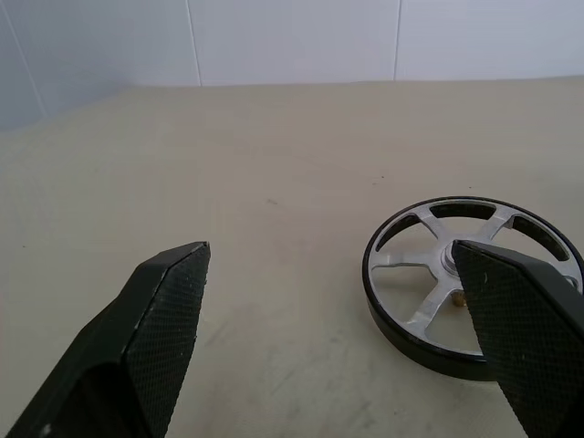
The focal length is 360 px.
* **pixel (297, 411) depth from viewpoint:** 13.0 cm.
* **depth to pixel (456, 263):** 10.1 cm.
* **camera depth of pixel (524, 318):** 7.0 cm.
* **pixel (401, 278) camera distance:** 17.9 cm.
